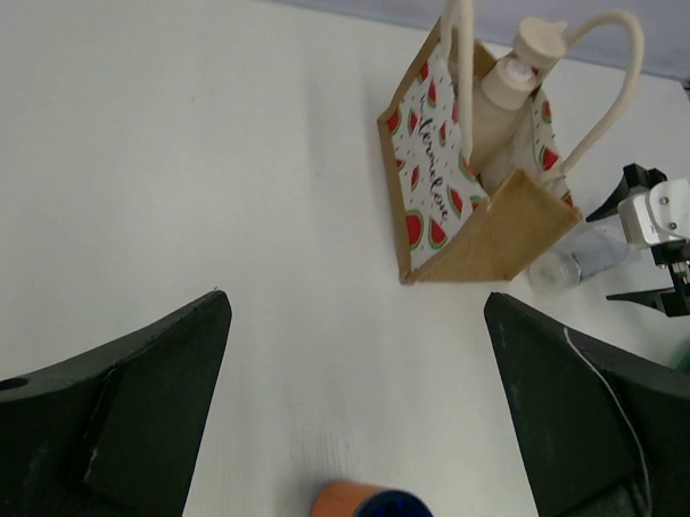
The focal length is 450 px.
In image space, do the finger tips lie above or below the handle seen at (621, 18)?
Below

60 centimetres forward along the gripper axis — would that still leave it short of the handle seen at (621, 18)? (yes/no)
No

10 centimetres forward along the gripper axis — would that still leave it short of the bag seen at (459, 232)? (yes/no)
Yes

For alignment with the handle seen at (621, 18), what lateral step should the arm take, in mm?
Right: 193 millimetres

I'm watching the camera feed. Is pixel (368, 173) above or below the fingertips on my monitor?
Above

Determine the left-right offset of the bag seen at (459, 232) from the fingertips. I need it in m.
Right: 0.081 metres

